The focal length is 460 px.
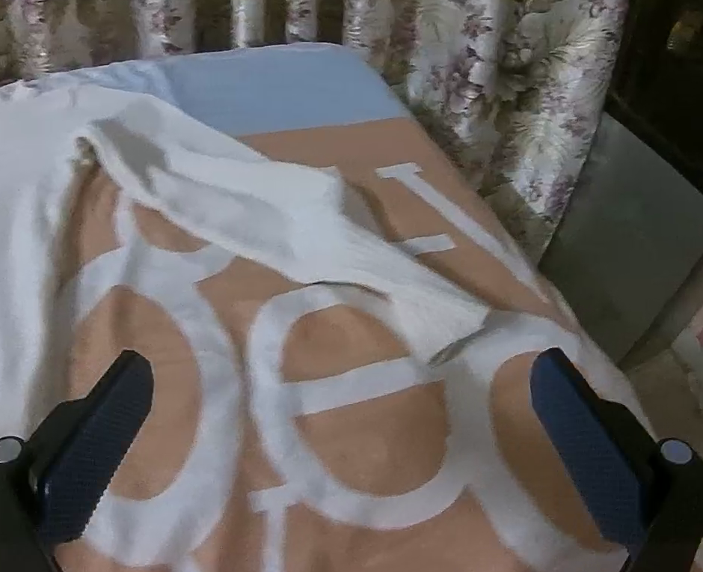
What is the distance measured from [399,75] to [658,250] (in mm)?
592

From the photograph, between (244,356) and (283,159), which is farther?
(283,159)

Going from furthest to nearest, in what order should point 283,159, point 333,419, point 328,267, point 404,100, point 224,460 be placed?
1. point 404,100
2. point 283,159
3. point 328,267
4. point 333,419
5. point 224,460

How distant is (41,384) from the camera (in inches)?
8.09

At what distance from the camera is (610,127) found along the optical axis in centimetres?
73.2

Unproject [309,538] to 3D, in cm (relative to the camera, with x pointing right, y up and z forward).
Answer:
(-1.7, -11.3, 18.3)

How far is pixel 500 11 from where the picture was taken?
593 millimetres

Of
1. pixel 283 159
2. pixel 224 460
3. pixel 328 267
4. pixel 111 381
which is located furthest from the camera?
pixel 283 159

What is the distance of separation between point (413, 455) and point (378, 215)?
7.09 inches

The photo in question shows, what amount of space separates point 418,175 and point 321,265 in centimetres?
14.6

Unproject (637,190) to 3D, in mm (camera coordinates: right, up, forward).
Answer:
(530, 158, 720)

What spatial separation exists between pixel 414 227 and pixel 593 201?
26.69 inches

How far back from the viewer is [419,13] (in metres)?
0.716

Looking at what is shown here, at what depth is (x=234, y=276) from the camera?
0.283 m

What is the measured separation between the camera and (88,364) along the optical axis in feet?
0.748

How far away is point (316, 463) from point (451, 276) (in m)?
0.151

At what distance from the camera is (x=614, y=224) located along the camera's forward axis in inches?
31.30

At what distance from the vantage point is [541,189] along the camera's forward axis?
864mm

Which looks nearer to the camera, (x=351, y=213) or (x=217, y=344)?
(x=217, y=344)

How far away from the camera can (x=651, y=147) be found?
66.6cm

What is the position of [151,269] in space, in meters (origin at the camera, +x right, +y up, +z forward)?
(-0.129, 0.008, 0.280)

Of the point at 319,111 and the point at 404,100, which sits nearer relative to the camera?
the point at 319,111

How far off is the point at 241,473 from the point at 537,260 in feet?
3.081
